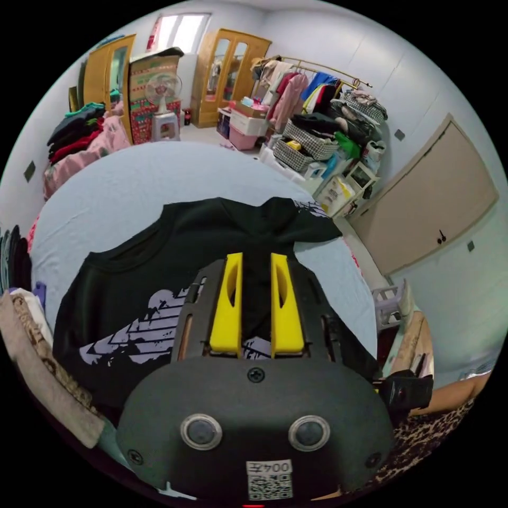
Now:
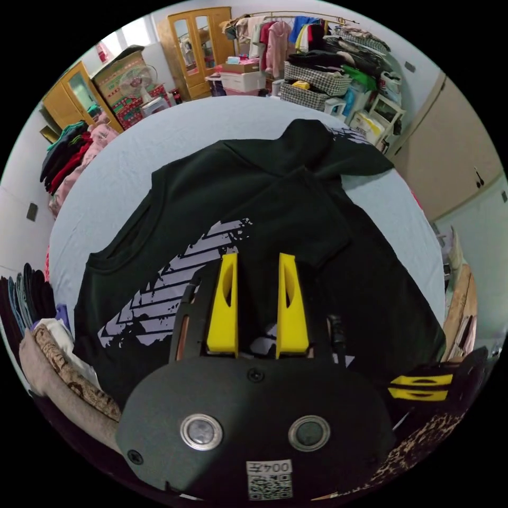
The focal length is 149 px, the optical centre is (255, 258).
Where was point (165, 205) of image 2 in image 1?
[170, 235]
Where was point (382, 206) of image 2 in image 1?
[322, 265]
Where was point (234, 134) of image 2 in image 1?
[230, 193]
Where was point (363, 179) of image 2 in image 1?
[312, 244]
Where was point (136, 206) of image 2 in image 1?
[144, 226]
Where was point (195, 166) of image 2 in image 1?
[197, 213]
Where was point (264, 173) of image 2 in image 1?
[243, 232]
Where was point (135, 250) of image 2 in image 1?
[138, 262]
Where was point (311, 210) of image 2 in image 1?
[268, 264]
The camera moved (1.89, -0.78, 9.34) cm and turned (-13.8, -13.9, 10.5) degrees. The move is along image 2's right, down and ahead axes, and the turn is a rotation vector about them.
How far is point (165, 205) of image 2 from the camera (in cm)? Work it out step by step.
In image 1: (170, 235)
Lens distortion: too large to triangulate
Depth ≈ 18.3 cm
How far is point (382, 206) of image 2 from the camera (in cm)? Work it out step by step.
In image 1: (322, 265)
Lens distortion: too large to triangulate
Depth ≈ 17.9 cm
